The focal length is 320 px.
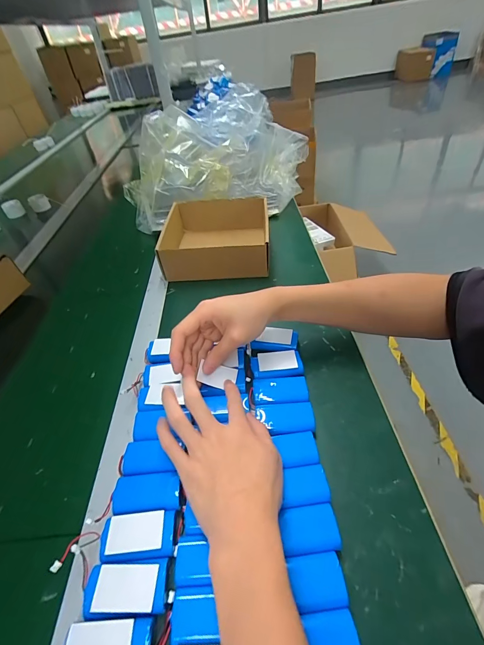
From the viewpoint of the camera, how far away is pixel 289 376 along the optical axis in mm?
409

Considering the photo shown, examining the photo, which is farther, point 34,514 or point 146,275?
point 146,275

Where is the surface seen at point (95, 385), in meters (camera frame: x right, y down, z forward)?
(-0.208, 0.090, 0.450)

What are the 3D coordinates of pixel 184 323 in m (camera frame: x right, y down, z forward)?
(-0.067, 0.001, 0.371)

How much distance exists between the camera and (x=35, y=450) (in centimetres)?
38.5

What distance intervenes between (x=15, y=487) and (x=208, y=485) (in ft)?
0.797

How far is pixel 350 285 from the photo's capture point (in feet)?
1.331

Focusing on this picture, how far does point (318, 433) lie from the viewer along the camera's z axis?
359 millimetres

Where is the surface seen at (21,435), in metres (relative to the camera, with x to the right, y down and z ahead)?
(-0.278, 0.142, 0.400)

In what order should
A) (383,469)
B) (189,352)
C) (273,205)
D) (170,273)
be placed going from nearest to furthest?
(383,469), (189,352), (170,273), (273,205)

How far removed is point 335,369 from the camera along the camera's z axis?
42.5 cm

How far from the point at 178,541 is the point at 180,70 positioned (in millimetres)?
2749

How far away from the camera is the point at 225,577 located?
0.218 metres

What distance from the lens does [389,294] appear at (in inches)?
15.60

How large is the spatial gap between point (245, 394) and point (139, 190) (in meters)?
0.625

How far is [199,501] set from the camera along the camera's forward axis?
0.272m

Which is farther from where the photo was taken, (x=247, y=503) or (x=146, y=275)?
(x=146, y=275)

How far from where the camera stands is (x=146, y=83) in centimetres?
216.1

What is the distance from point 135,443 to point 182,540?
114 millimetres

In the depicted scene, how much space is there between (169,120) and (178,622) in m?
0.866

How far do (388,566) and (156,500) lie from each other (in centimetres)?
21.7

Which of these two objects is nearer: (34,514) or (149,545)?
(149,545)

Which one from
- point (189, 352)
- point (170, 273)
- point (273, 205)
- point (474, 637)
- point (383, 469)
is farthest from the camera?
point (273, 205)
